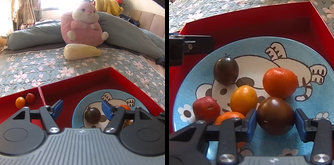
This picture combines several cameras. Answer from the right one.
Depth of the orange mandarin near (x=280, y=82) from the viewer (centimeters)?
about 17.7 centimeters
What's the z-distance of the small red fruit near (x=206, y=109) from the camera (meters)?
about 0.169 meters
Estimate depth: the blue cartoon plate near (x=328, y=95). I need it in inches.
about 6.8 inches
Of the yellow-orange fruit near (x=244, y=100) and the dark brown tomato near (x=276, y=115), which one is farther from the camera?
the yellow-orange fruit
